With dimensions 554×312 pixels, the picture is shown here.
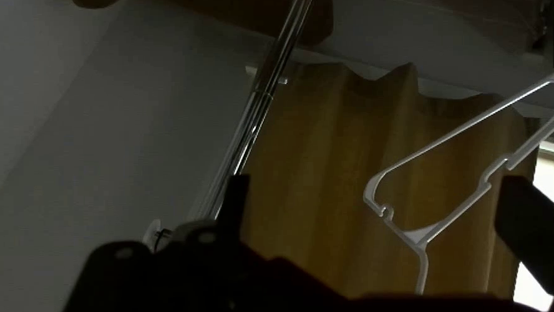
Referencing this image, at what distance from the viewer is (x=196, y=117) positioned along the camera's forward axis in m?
1.702

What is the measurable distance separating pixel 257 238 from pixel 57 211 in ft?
2.473

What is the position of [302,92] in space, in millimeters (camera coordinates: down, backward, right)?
(-222, -1586, 88)

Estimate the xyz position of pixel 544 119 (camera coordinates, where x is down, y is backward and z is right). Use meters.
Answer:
(-0.126, -1.567, 0.931)

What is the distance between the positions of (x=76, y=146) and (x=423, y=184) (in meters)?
1.230

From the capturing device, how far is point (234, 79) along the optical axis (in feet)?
5.768

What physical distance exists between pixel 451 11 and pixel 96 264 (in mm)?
2056

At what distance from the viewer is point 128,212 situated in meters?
1.578

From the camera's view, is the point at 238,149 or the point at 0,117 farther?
the point at 0,117

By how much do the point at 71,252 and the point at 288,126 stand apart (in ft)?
2.725

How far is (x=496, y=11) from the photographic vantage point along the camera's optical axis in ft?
6.173

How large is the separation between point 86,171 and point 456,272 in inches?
49.89

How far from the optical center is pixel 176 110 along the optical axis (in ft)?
5.650

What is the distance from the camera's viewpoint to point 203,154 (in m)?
1.640

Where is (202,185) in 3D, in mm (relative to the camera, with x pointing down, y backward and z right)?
(101, -1591, -257)

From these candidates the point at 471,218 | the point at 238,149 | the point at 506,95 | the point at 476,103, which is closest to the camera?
the point at 238,149

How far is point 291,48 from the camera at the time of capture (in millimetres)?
552

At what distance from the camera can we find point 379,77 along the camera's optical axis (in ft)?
5.606

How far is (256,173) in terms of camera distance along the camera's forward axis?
4.756 feet

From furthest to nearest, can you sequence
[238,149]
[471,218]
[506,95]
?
[506,95], [471,218], [238,149]

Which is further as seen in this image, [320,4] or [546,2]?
[546,2]

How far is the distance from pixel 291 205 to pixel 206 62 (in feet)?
2.470
